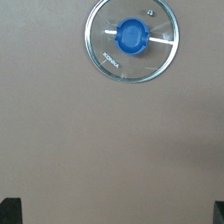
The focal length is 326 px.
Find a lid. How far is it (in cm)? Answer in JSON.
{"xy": [132, 36], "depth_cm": 55.0}
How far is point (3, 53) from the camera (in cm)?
60.2
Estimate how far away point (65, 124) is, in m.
0.626
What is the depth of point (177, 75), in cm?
61.9
